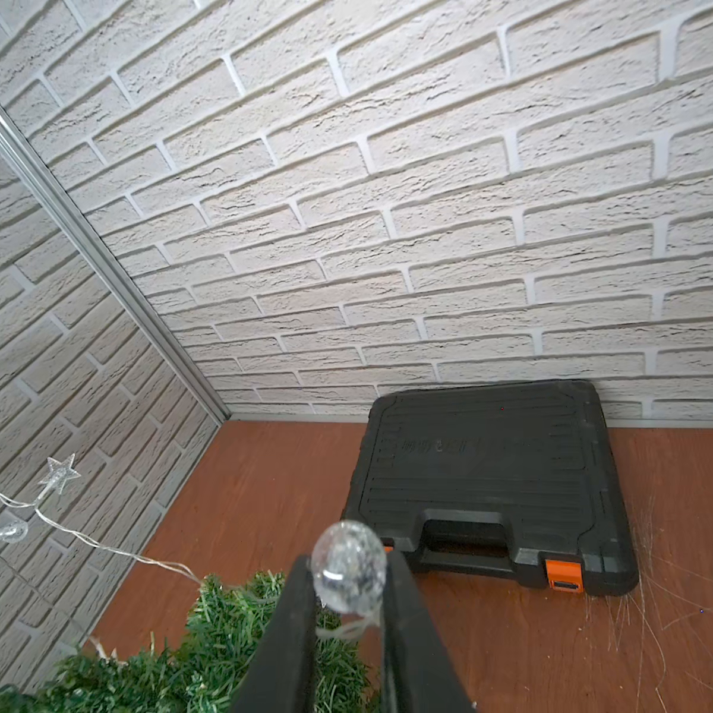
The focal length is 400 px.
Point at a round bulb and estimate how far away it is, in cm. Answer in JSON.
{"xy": [349, 564], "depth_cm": 9.2}
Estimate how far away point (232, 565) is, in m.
0.711
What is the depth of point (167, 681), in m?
0.264
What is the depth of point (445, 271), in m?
0.561
